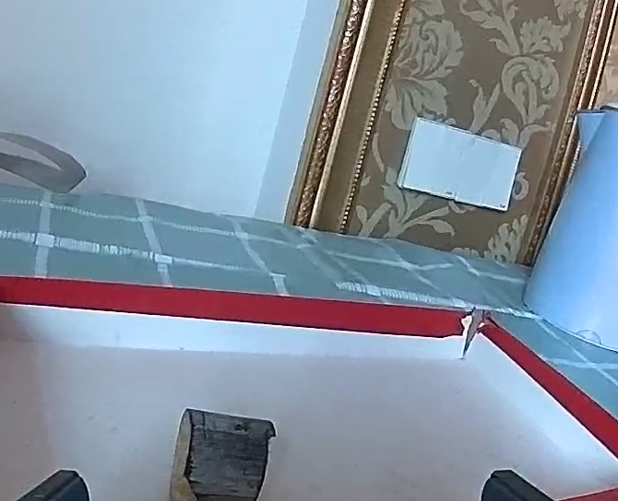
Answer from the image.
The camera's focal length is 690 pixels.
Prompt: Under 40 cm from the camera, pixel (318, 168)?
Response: No.

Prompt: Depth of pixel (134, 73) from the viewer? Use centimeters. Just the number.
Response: 78.4

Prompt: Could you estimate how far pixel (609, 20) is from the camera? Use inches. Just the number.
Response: 35.4

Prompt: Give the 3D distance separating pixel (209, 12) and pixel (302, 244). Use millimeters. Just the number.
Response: 325

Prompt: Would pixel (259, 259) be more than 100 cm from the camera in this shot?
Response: No.

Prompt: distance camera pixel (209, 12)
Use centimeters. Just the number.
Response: 79.4

